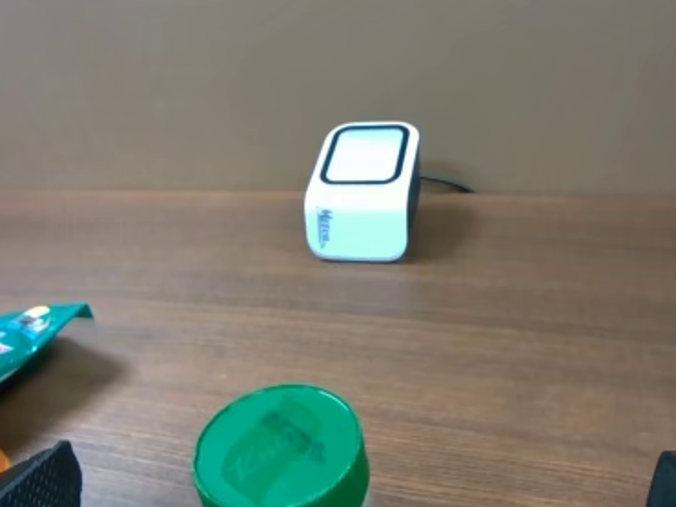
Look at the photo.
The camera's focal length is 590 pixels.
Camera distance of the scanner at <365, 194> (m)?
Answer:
0.503 m.
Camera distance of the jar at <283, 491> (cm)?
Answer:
20.4 cm.
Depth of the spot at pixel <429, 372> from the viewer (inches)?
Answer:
15.0 in.
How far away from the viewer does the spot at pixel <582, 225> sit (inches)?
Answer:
21.0 in.
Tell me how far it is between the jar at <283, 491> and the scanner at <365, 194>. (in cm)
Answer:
32.9 cm.
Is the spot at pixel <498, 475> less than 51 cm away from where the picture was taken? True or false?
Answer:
True.
